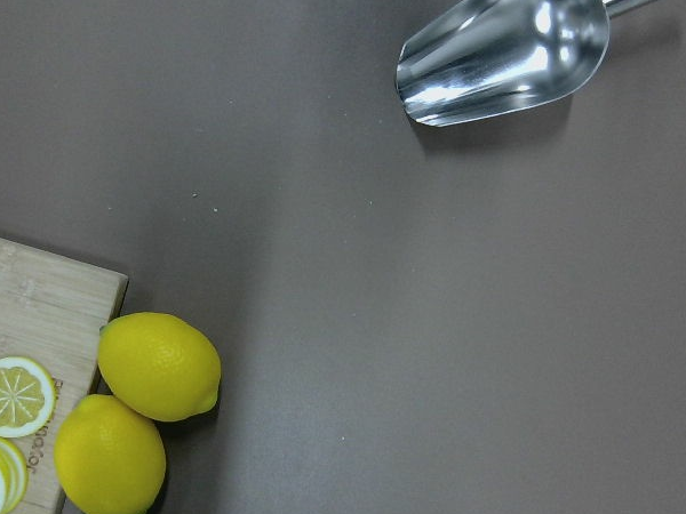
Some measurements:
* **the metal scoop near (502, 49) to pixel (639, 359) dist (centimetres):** 26.3
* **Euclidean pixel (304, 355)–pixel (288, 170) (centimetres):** 14.4
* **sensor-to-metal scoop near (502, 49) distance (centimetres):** 39.1
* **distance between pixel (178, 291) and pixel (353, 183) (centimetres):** 15.8
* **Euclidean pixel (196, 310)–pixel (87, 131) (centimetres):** 16.0
